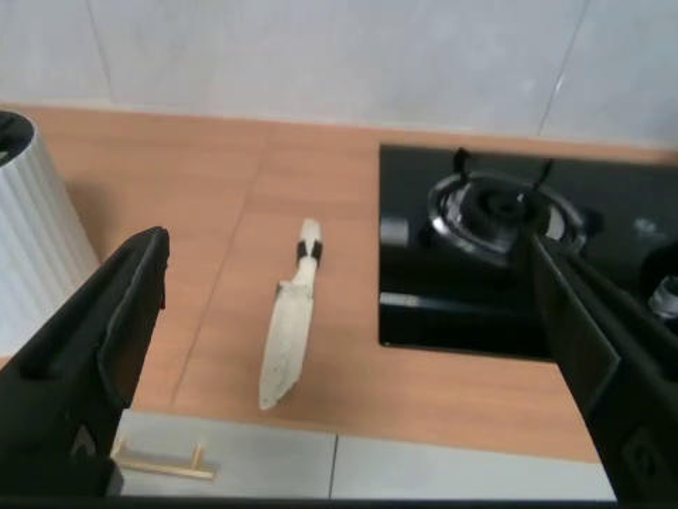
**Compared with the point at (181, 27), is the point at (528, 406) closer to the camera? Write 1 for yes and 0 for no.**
1

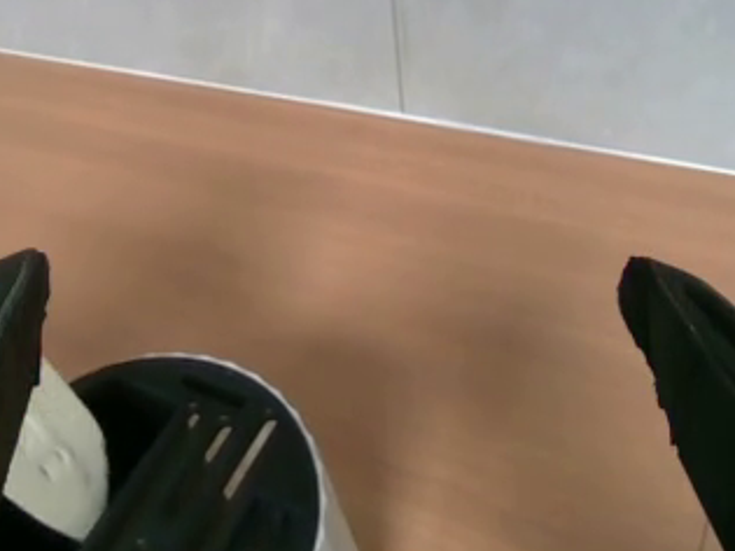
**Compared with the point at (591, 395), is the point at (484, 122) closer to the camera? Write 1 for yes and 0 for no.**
0

